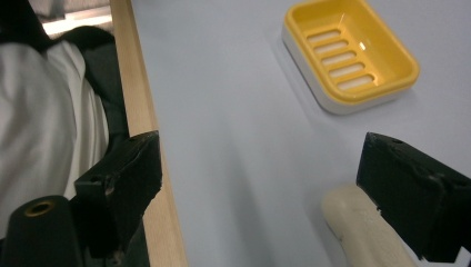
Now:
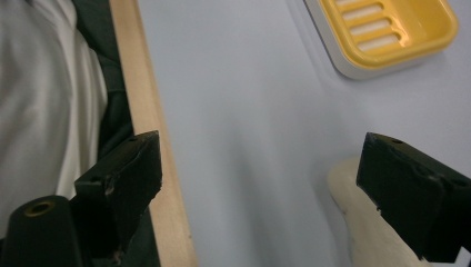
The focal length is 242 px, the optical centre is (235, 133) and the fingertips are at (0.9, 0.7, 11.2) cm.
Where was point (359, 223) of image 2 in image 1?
[355, 248]
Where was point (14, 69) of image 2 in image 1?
[25, 113]
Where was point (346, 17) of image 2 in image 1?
[325, 62]
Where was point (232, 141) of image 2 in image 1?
[228, 173]
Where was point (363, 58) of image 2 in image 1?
[343, 95]
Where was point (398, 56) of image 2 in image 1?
[373, 92]
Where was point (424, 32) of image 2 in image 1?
[393, 73]
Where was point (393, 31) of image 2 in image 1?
[367, 73]
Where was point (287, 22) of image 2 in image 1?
[275, 69]
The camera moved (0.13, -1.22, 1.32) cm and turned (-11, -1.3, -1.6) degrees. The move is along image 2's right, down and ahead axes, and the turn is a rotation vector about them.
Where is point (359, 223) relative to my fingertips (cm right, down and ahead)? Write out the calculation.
Match in image 1: (355, 248)
Lens distortion: small
Corrected for the turn = (355, 248) rotated by (11, 1.3, 1.6) degrees = (351, 199)
Disparity in y = 199 - 223 = -24 px
Pixels from centre = 199 - 133 = 66 px
Depth = (focal length * move down - pixels from centre * move ahead) / disparity = (242 * (-1.22) - 66 * 1.32) / (-24) = (-295.24 - 87.12) / (-24) = -382.36 / (-24) = 15.9 cm
Right of the camera = (x - centre x) * depth / focal length = (359 - 235) * 15.9 / 242 = 8.1 cm
Down from the camera = (y - centre y) * depth / focal length = (223 - 133) * 15.9 / 242 = 5.9 cm
From the fingertips = (right, down, depth) - fingertips = (8.1, 5.9, 15.9) - (0.9, 0.7, 11.2) = (7.2, 5.2, 4.7) cm
Between the fingers? no
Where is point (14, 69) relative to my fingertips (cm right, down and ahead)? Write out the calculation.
Match in image 1: (25, 113)
Lens distortion: small
Corrected for the turn = (25, 113) rotated by (11, 1.3, 1.6) degrees = (28, 60)
Disparity in x = 28 - 14 = 14 px
Pixels from centre = 28 - 235 = -207 px
Depth = (focal length * move right - pixels from centre * move ahead) / disparity = (242 * 0.13 - (-207) * 1.32) / 14 = (31.46 - (-273.24)) / 14 = 304.7 / 14 = 21.8 cm
Right of the camera = (x - centre x) * depth / focal length = (14 - 235) * 21.8 / 242 = -19.9 cm
Down from the camera = (y - centre y) * depth / focal length = (69 - 133) * 21.8 / 242 = -5.8 cm
From the fingertips = (right, down, depth) - fingertips = (-19.9, -5.8, 21.8) - (0.9, 0.7, 11.2) = (-20.8, -6.5, 10.6) cm
Between the fingers? no
